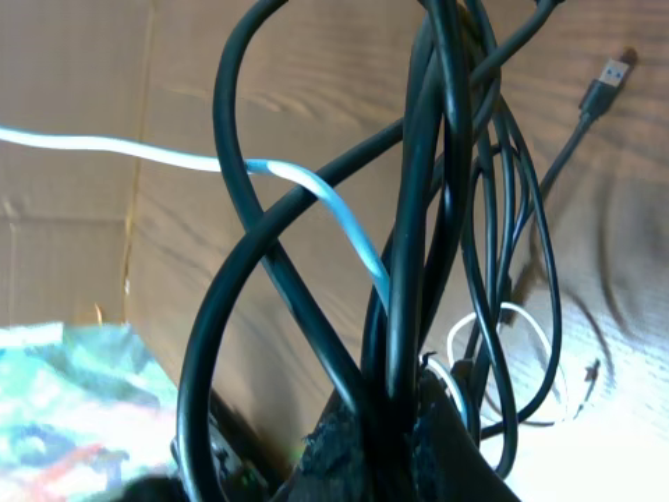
whether point <63, 265> is farther from the viewer than point <332, 110>
Answer:
Yes.
For this image, is the camera closer to point <289, 161> or not, when compared with point <244, 141>?
Answer:
Yes.
Between point <244, 141> and point <289, 161>, how far is it, in inches?
Answer:
Approx. 4.0 inches.
How far away does point <66, 126> sit from the point where this was shot, in inches?
Answer:
Approx. 31.0 inches.
Measure how far point <268, 55> and point <255, 145> are from each other. [inches]
Answer:
Approx. 4.0 inches.
Estimate how far from the lens point <255, 145> is. [inches]
Answer:
Approx. 21.3 inches.
